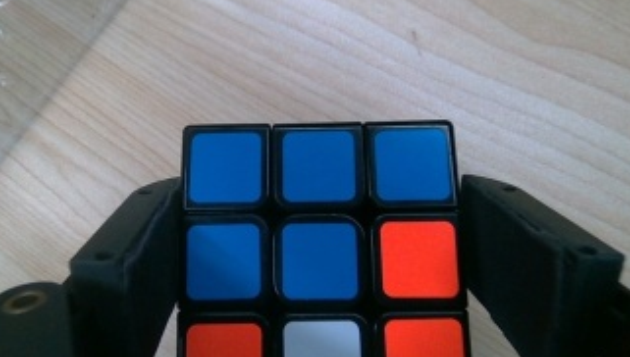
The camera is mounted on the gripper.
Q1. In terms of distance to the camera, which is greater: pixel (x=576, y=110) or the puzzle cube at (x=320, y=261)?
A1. pixel (x=576, y=110)

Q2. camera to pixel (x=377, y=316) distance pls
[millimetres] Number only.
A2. 87

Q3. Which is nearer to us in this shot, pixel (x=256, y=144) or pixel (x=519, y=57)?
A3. pixel (x=256, y=144)

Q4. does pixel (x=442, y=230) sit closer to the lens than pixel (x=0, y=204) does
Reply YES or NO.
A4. YES.

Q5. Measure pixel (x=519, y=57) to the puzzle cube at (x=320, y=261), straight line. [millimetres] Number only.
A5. 112

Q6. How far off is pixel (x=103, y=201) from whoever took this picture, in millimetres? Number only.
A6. 138

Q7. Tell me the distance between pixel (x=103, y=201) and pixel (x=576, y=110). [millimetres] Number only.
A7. 163

